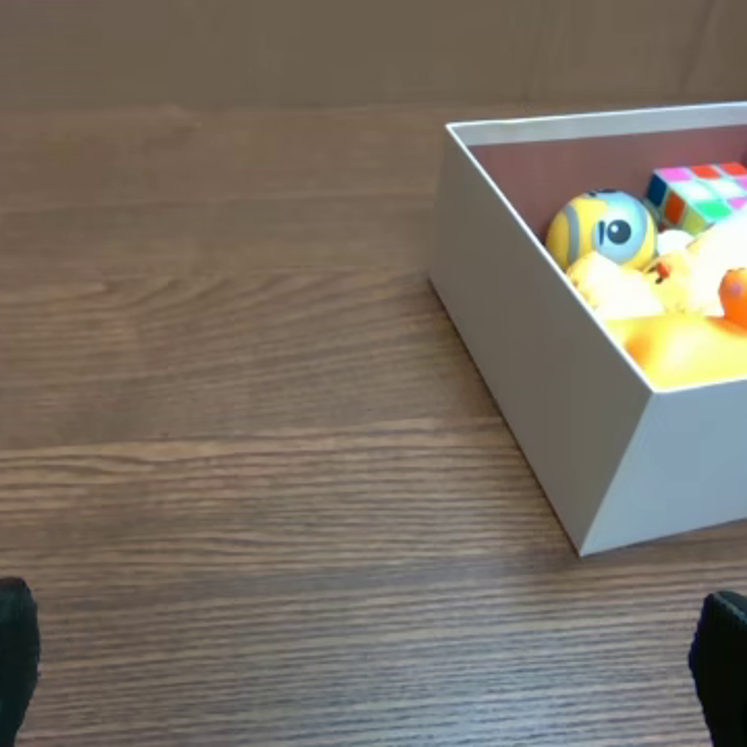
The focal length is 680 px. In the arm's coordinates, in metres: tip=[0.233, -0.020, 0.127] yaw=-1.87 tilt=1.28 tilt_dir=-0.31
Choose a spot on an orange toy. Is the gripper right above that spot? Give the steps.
Orange toy: pixel (687, 349)
Spot straight below the gripper: below the picture
Gap right in the picture ≈ 0.125 m
Gap up in the picture ≈ 0.150 m
Picture right, in the arm's axes = (cos(yaw), sin(yaw)) = (cos(-1.87), sin(-1.87)) = (-0.295, -0.956)
Picture up, in the arm's axes = (-sin(yaw), cos(yaw)) = (0.956, -0.295)
Move = gap right * picture right + gap up * picture up = 0.125 * (-0.295, -0.956) + 0.150 * (0.956, -0.295) = (0.107, -0.164) m
Target = tip + move = (0.233, -0.020) + (0.107, -0.164) = (0.340, -0.184) m
Length of the move = sqrt(0.107^2 + (-0.164)^2) = 0.196 m
Lined up (within 0.02 m)? 0.196 >= 0.02, so no
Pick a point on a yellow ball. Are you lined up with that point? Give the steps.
Yellow ball: pixel (604, 225)
Spot straight below the gripper: below the picture
Gap right in the picture ≈ 0.123 m
Gap up in the picture ≈ 0.258 m
Picture right, in the arm's axes = (cos(yaw), sin(yaw)) = (cos(-1.87), sin(-1.87)) = (-0.295, -0.956)
Picture up, in the arm's axes = (-sin(yaw), cos(yaw)) = (0.956, -0.295)
Move = gap right * picture right + gap up * picture up = 0.123 * (-0.295, -0.956) + 0.258 * (0.956, -0.295) = (0.210, -0.194) m
Target = tip + move = (0.233, -0.020) + (0.210, -0.194) = (0.443, -0.214) m
Length of the move = sqrt(0.210^2 + (-0.194)^2) = 0.286 m
Lined up (within 0.02 m)? 0.286 >= 0.02, so no
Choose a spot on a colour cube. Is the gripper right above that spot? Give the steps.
Colour cube: pixel (696, 194)
Spot straight below the gripper: below the picture
Gap right in the picture ≈ 0.176 m
Gap up in the picture ≈ 0.282 m
Picture right, in the arm's axes = (cos(yaw), sin(yaw)) = (cos(-1.87), sin(-1.87)) = (-0.295, -0.956)
Picture up, in the arm's axes = (-sin(yaw), cos(yaw)) = (0.956, -0.295)
Move = gap right * picture right + gap up * picture up = 0.176 * (-0.295, -0.956) + 0.282 * (0.956, -0.295) = (0.218, -0.251) m
Target = tip + move = (0.233, -0.020) + (0.218, -0.251) = (0.451, -0.271) m
Length of the move = sqrt(0.218^2 + (-0.251)^2) = 0.332 m
Lined up (within 0.02 m)? 0.332 >= 0.02, so no
